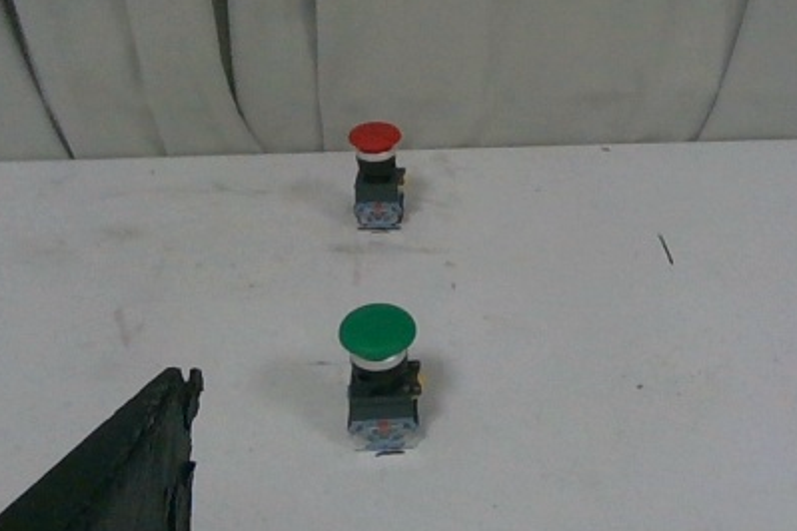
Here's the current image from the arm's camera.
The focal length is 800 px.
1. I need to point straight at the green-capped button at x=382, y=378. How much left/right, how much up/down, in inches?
That's 1.1 inches left and 8.3 inches down.
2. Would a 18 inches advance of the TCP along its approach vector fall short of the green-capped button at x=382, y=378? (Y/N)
N.
